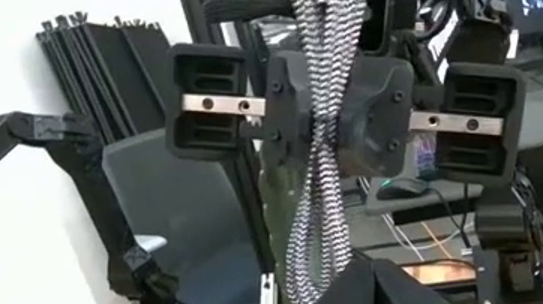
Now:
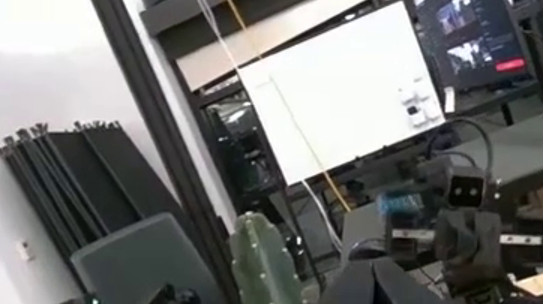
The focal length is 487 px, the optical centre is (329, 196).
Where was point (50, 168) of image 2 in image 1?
[85, 60]
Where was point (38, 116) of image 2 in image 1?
[80, 3]
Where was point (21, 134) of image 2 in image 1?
[60, 20]
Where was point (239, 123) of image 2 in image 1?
[280, 46]
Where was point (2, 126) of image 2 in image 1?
[42, 9]
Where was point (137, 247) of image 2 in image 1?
[162, 152]
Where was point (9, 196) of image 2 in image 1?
[43, 83]
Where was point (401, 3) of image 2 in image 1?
out of view
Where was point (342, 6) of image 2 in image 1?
out of view
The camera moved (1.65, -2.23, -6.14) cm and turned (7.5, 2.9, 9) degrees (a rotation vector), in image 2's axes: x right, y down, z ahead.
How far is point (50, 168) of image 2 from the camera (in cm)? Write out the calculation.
In image 1: (85, 60)
Lens distortion: small
Without the rotation = (85, 60) rotated by (-7.5, -2.9, -9) degrees = (46, 165)
Parallax in x = 46 - 50 = -4 px, too small to triangulate
Depth by eye ~ 282.2 cm
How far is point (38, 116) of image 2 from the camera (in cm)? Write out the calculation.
In image 1: (80, 3)
Lens distortion: small
Without the rotation = (80, 3) rotated by (-7.5, -2.9, -9) degrees = (36, 111)
Parallax in y = 111 - 116 = -5 px, too small to triangulate
Depth by eye ~ 318.7 cm
